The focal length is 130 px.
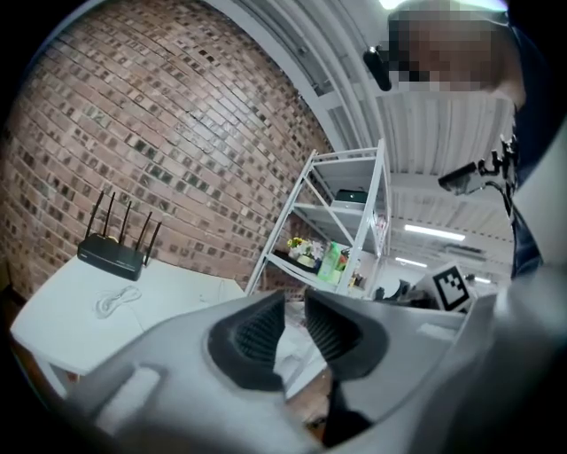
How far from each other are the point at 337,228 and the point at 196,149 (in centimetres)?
109.2

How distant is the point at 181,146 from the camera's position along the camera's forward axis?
1.608 ft

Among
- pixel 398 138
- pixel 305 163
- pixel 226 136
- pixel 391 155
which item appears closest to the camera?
pixel 226 136

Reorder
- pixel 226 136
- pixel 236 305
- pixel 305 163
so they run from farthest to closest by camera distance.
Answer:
pixel 305 163 → pixel 226 136 → pixel 236 305

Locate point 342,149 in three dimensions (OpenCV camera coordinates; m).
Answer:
(0.695, -0.983, 1.532)

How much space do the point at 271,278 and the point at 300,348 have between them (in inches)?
22.48

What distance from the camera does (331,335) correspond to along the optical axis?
7.3 centimetres

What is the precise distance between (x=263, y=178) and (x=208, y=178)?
1.164ft

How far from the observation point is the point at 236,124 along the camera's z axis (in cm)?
65.2

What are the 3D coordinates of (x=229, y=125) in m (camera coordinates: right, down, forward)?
(-0.345, -0.572, 0.623)

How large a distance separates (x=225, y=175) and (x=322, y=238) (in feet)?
4.034

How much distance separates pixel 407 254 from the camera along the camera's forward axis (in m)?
3.571

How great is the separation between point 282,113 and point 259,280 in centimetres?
130.2

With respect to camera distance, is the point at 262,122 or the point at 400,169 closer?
the point at 262,122

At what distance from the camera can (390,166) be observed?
1.825 meters

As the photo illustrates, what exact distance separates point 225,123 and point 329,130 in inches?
45.11

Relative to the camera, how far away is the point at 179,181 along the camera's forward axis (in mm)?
526

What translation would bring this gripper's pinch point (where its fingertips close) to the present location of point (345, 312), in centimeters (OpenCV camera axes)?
(2.6, -0.1, -4.3)

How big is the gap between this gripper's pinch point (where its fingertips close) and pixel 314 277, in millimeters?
615

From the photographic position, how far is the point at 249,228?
85.6cm

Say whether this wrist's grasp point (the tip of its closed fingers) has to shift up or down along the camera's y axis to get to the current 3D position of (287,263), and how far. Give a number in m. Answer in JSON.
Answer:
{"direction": "down", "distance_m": 0.193}

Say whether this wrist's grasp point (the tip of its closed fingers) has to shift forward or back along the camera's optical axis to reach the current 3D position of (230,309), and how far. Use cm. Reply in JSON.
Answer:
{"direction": "back", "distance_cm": 4.0}

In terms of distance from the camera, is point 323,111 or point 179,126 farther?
point 323,111

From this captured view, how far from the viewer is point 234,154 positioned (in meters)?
0.691

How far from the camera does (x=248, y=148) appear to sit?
74.1 cm

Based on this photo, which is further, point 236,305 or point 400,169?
point 400,169

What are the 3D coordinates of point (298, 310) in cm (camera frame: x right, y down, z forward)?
(8.7, 82.5, 114.2)
